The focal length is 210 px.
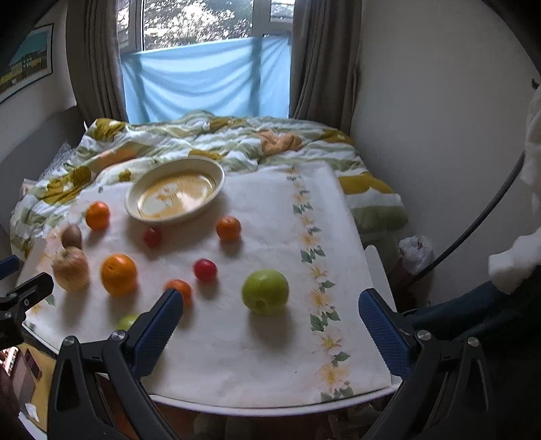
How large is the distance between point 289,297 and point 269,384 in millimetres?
112

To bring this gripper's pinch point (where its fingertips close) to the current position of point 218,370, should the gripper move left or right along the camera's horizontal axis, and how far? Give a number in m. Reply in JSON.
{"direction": "left", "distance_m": 0.058}

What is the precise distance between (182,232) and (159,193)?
0.413 ft

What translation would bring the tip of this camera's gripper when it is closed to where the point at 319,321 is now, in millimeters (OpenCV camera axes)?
(57, 71, 99)

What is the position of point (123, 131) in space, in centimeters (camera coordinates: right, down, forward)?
(-79.5, -53.7, 81.6)

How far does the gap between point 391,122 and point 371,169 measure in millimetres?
311

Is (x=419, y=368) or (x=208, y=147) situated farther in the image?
(x=208, y=147)

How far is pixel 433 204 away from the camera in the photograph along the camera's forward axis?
58.9 cm

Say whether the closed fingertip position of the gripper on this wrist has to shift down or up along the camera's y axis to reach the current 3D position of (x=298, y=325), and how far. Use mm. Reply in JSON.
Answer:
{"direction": "down", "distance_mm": 74}

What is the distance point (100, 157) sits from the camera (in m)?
0.732

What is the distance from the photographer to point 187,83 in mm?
1163

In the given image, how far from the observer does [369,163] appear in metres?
1.048

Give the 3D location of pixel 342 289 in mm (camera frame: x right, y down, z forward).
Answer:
(94, 77, 256)

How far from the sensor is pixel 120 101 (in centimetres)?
100.2

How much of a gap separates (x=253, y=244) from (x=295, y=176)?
203mm

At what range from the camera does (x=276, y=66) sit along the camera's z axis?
1.148m

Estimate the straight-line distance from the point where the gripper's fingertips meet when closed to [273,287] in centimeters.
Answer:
8.5

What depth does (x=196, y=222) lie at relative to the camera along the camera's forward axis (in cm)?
32.9

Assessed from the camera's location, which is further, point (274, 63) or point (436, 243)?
point (274, 63)

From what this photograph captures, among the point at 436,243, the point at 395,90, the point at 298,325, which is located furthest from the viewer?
the point at 395,90

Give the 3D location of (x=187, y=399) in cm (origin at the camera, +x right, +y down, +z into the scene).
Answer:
(-8.9, 17.9, 15.3)

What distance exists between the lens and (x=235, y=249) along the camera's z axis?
29.7 cm

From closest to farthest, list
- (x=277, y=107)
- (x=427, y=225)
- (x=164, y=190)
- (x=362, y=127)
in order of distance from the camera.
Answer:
(x=164, y=190) → (x=427, y=225) → (x=362, y=127) → (x=277, y=107)

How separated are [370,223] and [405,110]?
61.4cm

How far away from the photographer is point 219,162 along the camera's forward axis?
67.3 centimetres

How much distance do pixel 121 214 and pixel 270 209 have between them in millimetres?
299

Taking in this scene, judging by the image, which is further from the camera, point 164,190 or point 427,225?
point 427,225
